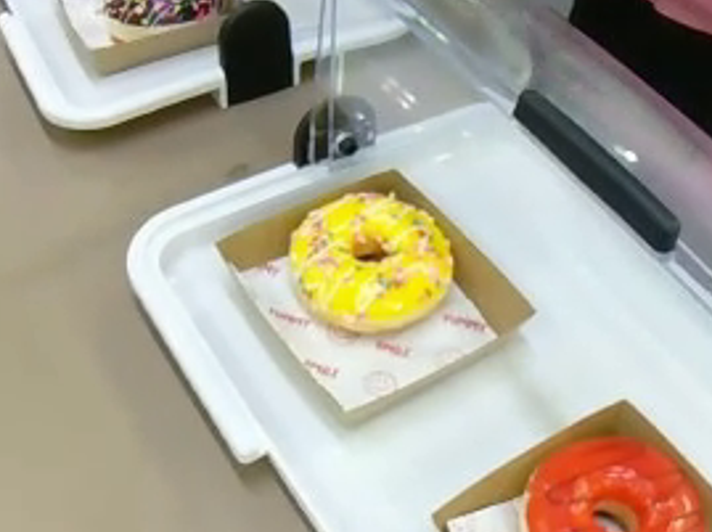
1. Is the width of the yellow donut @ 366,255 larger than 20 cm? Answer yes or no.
No
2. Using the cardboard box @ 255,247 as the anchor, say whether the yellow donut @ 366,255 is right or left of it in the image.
Right
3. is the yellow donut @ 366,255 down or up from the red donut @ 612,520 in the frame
Up
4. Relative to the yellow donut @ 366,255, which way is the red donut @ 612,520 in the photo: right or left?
Right
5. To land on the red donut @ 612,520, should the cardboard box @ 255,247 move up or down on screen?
Down
